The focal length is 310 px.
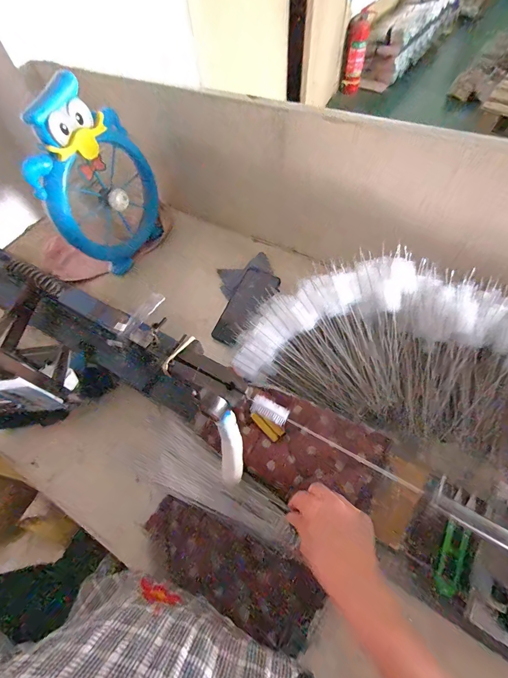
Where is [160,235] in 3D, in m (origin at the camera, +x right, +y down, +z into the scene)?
(-0.222, -0.245, 0.727)

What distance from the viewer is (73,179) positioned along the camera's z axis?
529 millimetres

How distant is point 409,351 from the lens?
17.54 inches

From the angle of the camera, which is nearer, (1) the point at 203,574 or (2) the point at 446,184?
(1) the point at 203,574

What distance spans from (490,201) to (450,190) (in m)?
0.053

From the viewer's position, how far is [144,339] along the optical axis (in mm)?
407

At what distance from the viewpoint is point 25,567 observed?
0.484 meters

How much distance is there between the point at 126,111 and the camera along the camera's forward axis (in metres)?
0.579

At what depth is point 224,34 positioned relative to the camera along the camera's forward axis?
140.7cm

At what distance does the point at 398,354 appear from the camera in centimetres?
44.7

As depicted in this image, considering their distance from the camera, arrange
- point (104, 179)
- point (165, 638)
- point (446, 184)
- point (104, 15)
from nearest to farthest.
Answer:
point (165, 638) → point (446, 184) → point (104, 179) → point (104, 15)

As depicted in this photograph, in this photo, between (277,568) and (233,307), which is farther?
(233,307)

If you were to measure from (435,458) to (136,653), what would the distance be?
419 millimetres

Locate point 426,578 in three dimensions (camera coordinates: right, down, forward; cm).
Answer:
(19.4, 26.9, 34.6)

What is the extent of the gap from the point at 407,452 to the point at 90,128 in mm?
720

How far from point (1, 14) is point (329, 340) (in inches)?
36.17

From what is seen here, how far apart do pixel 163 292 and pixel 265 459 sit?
1.565ft

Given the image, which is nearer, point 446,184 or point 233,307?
point 446,184

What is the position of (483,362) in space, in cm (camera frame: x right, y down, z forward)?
(31.8, 3.2, 42.7)

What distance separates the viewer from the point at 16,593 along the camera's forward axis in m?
0.464

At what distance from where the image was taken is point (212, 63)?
1450 millimetres

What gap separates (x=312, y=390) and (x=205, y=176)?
1.772 feet

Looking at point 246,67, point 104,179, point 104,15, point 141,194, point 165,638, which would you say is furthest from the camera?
point 246,67
